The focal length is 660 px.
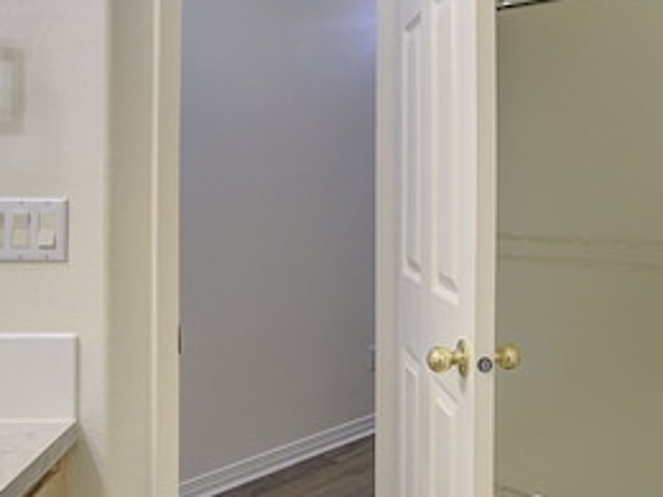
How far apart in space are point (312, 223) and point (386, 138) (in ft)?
4.22

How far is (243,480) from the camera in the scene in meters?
2.90

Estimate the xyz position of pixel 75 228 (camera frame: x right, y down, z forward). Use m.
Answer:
(-0.46, -0.04, 1.25)

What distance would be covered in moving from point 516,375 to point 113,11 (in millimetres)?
1523

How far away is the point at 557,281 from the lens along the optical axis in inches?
78.2

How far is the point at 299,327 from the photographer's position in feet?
10.1

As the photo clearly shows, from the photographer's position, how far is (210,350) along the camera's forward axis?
9.06 ft

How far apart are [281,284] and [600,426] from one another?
149 cm

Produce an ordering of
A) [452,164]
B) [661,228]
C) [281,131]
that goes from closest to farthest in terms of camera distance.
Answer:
[452,164], [661,228], [281,131]

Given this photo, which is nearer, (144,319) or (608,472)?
(144,319)

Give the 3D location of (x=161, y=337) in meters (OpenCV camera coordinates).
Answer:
(-0.32, 0.16, 1.35)

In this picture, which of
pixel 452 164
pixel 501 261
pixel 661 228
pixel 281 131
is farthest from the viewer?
pixel 281 131

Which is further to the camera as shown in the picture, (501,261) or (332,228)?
(332,228)

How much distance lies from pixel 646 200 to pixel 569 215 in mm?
227

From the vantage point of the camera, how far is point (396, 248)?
1.81 meters

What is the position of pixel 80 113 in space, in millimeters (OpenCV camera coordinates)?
(-449, -250, 1222)

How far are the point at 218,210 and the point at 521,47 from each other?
137 centimetres

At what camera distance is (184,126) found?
8.52 feet

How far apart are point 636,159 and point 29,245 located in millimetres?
1519

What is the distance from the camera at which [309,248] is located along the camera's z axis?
3077 mm

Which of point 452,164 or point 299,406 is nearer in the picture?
point 452,164

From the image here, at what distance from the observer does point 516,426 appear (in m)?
2.04

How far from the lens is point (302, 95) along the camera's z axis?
2.97 metres
